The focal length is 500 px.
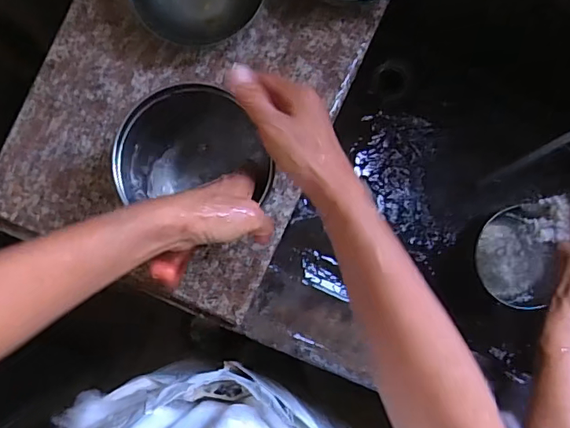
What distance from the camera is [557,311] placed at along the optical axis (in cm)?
49.2

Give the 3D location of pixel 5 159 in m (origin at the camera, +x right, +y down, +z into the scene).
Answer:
(-0.288, -0.056, 0.501)

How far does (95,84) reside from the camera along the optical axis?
0.518 m

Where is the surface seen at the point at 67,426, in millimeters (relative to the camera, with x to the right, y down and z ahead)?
(-246, 240, 539)

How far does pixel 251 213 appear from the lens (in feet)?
1.241

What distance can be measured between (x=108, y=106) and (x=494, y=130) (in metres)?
0.563

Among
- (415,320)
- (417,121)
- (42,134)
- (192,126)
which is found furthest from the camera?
(417,121)

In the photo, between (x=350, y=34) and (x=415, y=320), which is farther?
(x=350, y=34)

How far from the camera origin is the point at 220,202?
0.372 meters

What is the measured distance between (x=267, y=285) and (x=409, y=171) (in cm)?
38.5

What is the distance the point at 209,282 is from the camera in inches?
20.15

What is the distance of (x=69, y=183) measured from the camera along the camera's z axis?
508mm

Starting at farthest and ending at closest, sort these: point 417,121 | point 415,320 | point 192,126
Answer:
point 417,121, point 192,126, point 415,320

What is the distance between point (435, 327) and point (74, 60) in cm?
43.9

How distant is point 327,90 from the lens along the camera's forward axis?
53.7 centimetres

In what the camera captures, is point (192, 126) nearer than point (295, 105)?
No

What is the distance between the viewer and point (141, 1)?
509 mm

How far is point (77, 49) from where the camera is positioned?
0.518 m

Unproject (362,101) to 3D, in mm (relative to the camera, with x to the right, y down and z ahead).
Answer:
(134, -197, 898)

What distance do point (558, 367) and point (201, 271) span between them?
1.155ft

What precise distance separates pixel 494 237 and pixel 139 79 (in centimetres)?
55.0

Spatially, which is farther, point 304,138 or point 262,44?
point 262,44

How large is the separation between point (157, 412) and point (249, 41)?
37.8 centimetres
